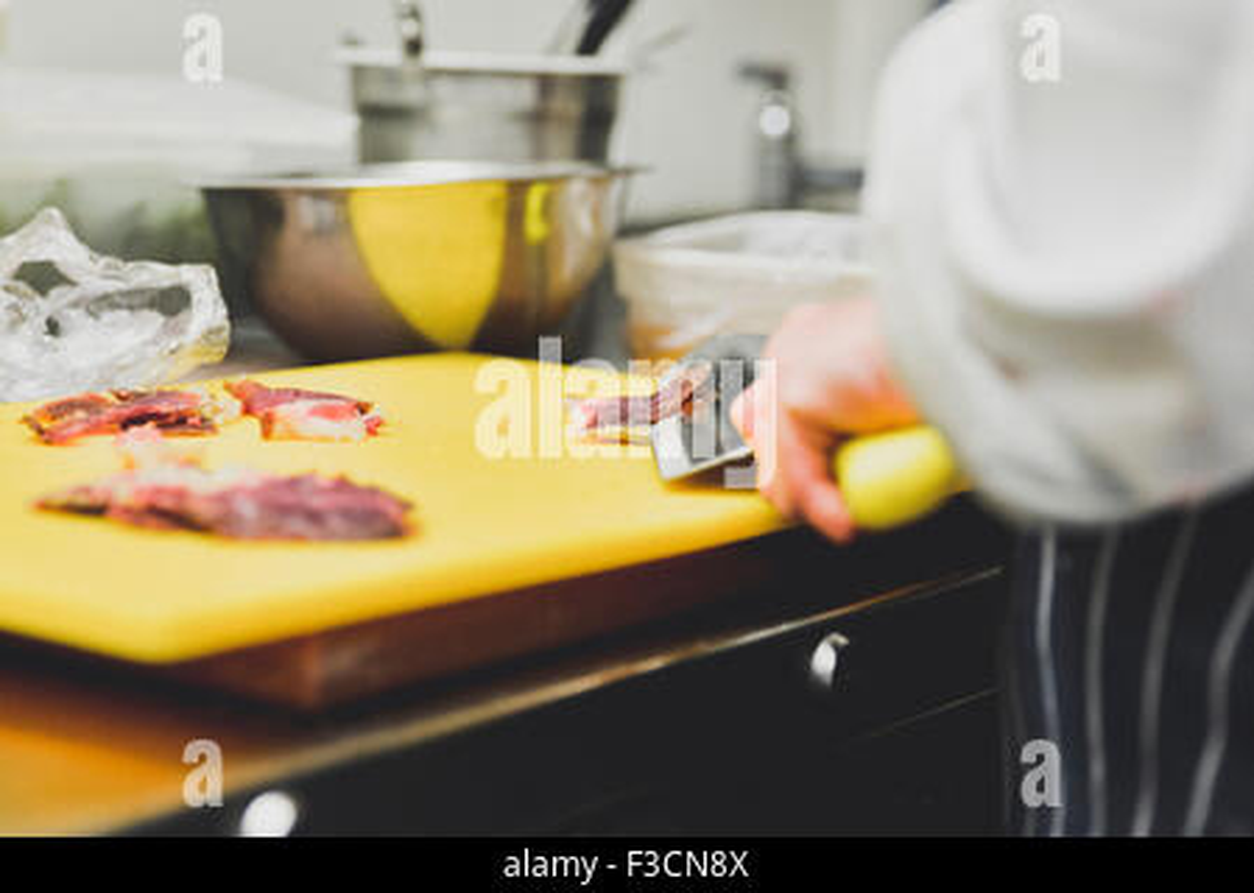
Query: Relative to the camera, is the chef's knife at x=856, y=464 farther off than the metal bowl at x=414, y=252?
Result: no
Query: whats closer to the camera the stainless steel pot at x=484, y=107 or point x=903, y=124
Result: point x=903, y=124
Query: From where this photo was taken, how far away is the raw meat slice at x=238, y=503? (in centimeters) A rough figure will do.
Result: 100
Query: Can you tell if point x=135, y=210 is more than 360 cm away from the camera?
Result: no
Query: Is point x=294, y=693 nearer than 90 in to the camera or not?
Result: yes
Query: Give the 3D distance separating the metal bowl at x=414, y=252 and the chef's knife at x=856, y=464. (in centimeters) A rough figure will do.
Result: 46
